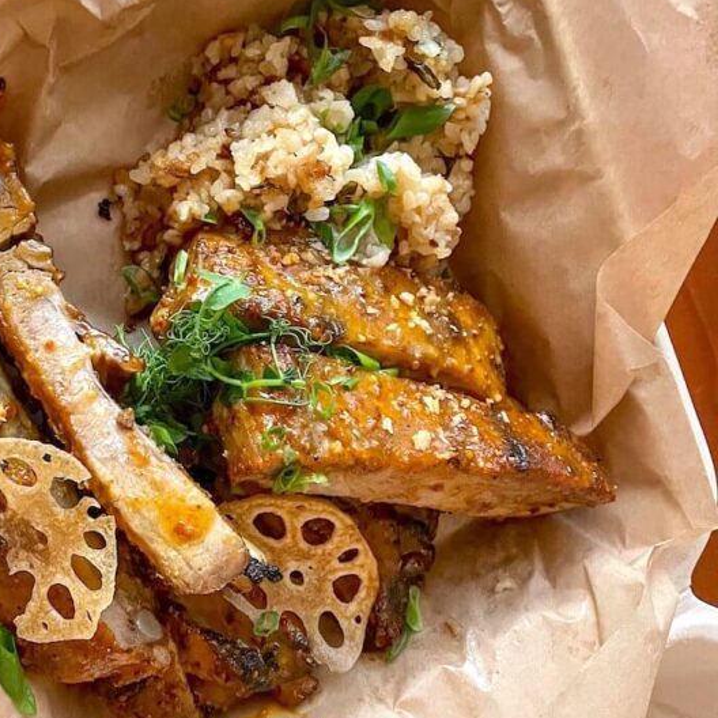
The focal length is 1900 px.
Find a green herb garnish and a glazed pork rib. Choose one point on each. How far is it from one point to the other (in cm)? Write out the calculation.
Green herb garnish: pixel (208, 365), depth ≈ 42.5 cm
Glazed pork rib: pixel (68, 365), depth ≈ 42.2 cm
Gap in the image plane ≈ 3.1 cm
Depth gap = 42.5 - 42.2 = 0.3 cm
Distance = √(gap in the image plane² + depth gap²) = √(3.1² + 0.3²) = 3.1 cm
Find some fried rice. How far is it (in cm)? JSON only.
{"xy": [313, 138], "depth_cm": 42.7}
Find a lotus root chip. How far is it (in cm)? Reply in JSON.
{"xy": [45, 532], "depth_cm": 41.3}
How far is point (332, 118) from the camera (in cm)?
43.6
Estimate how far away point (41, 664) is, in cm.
42.2
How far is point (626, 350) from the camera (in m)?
0.426
